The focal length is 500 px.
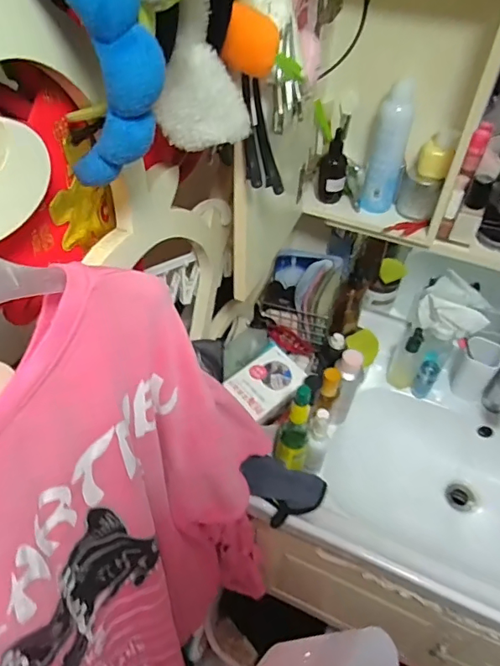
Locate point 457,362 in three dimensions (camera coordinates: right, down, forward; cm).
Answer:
(42.1, 6.0, 100.6)

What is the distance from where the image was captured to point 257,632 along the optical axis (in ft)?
3.881

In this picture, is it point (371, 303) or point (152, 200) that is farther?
point (371, 303)

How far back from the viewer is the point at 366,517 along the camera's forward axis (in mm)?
1041

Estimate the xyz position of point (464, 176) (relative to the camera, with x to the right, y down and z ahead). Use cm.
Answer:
(32.4, -23.7, 75.1)

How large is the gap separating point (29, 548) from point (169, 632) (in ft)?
1.394

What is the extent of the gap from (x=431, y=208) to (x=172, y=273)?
0.430m

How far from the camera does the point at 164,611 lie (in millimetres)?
693

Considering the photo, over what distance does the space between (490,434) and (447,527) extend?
20.6cm

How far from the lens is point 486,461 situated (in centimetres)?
103.0

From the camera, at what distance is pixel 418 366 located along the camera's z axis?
3.257 ft

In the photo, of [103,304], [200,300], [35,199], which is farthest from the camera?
[200,300]

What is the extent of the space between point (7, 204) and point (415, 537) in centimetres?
96.7

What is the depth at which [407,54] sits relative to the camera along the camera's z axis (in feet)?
2.272

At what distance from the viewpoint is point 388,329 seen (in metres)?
1.084

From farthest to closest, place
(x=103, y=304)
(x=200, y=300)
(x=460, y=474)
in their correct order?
(x=460, y=474), (x=200, y=300), (x=103, y=304)

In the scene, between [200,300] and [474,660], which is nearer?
[200,300]

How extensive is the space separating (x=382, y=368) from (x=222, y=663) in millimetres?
802

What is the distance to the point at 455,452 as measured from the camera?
3.441 feet

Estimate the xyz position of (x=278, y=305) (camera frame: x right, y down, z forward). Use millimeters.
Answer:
(55, -52, 938)

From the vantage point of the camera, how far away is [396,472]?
40.52 inches

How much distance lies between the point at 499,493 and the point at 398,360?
1.143ft

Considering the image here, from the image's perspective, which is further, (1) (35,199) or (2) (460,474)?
(2) (460,474)
